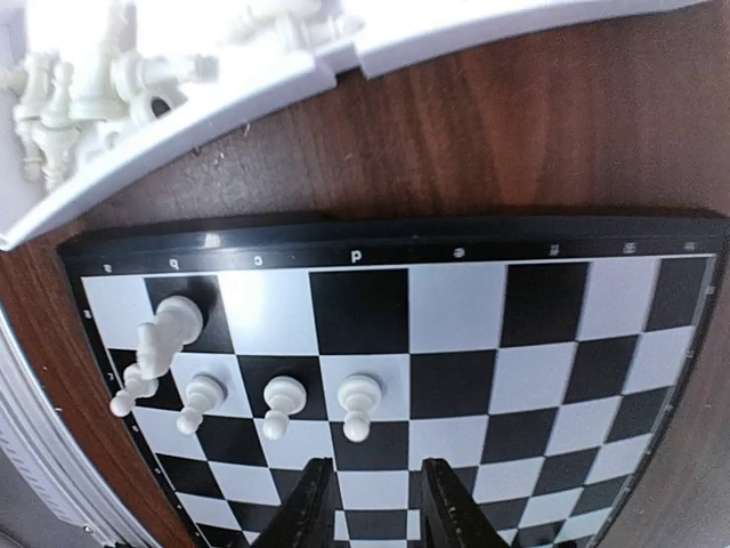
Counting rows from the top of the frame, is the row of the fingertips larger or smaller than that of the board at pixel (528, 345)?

larger

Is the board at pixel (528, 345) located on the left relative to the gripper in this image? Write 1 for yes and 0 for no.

0

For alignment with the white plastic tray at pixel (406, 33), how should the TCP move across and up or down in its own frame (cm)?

right 0.6 centimetres, then up 10.5 centimetres

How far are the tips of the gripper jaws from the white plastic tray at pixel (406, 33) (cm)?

10.8 centimetres

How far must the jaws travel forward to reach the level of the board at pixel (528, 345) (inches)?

1.8 inches

